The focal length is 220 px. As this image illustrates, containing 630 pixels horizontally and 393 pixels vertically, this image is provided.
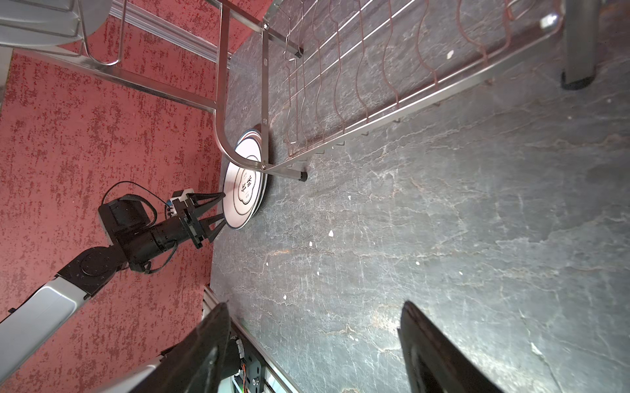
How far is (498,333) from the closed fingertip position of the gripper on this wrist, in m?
0.183

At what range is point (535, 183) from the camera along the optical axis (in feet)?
0.559

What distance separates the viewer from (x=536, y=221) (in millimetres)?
168

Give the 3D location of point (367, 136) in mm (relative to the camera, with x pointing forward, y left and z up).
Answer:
(292, -75, 69)

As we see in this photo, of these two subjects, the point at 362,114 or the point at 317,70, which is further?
the point at 317,70

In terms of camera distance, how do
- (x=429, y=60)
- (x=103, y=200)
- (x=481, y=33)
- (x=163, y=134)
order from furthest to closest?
1. (x=163, y=134)
2. (x=103, y=200)
3. (x=429, y=60)
4. (x=481, y=33)

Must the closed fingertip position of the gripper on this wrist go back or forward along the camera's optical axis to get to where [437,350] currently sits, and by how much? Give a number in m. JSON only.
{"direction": "back", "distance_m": 0.027}

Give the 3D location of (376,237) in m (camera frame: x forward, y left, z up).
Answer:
(0.271, -0.080, -0.052)

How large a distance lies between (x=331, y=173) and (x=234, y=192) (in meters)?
0.321

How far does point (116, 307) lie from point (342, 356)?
64.7 centimetres

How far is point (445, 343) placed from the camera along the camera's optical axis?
0.228ft

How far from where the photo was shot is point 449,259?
0.688ft

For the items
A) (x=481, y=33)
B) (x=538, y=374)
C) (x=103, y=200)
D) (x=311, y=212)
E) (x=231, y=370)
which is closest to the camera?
(x=538, y=374)

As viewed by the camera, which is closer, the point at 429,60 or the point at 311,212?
the point at 429,60

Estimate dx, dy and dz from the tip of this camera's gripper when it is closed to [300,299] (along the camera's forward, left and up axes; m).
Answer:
(0.273, 0.019, -0.115)

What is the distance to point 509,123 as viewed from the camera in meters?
0.185

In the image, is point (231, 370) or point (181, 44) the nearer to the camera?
point (231, 370)

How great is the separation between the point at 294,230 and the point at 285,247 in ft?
0.134

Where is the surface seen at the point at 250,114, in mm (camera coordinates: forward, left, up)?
(580, 159, 192)

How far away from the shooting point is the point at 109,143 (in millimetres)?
582

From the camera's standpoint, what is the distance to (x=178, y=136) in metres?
0.687

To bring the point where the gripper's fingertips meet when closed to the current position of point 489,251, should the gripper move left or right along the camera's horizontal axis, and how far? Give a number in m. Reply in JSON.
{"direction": "right", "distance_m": 0.151}

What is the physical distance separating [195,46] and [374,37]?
0.658m

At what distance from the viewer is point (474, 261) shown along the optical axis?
0.195 m

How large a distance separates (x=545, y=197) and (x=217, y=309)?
0.231 m

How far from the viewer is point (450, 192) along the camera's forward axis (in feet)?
0.702

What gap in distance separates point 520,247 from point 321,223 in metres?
0.228
